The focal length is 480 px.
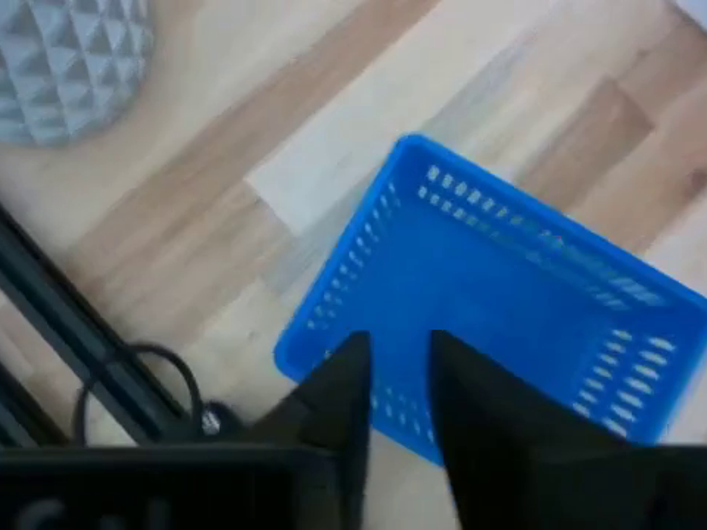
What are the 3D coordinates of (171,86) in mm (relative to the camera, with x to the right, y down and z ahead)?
(-99, -97, 259)

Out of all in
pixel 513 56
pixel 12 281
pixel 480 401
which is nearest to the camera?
pixel 480 401

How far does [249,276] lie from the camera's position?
25.2 centimetres

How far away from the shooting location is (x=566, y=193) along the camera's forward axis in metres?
0.256

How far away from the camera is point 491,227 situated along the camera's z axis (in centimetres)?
23.6

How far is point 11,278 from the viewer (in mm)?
233

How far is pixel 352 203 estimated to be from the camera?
0.255 metres

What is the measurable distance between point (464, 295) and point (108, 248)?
0.191 metres

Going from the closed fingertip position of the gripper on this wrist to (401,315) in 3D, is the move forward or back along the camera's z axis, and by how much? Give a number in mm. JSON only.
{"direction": "forward", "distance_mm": 140}

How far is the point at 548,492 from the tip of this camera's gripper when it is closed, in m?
0.059

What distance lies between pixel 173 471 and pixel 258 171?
0.233 metres

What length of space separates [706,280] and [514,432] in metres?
0.256

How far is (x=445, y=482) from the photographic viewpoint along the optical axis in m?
0.245

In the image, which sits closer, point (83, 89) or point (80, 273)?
point (83, 89)

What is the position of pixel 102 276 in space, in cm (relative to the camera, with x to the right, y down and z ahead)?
(-13.3, 0.6, 25.2)

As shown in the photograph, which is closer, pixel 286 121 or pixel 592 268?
pixel 592 268

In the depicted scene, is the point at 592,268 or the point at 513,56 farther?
the point at 513,56

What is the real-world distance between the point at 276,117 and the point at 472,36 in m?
0.116

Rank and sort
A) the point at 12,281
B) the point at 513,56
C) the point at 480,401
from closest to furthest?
1. the point at 480,401
2. the point at 12,281
3. the point at 513,56

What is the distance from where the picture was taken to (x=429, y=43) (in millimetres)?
261

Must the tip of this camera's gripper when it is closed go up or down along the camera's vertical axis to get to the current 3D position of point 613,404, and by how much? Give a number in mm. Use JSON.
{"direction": "down", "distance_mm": 45}

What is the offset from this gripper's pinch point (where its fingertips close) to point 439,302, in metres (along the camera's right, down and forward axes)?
(0.035, 0.000, 0.141)

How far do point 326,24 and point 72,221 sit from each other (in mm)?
174

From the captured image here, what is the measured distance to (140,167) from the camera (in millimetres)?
256

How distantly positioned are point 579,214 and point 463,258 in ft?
0.224

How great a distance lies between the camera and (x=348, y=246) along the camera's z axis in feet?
0.645

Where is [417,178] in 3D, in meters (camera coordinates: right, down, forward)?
(0.030, -0.040, 0.225)
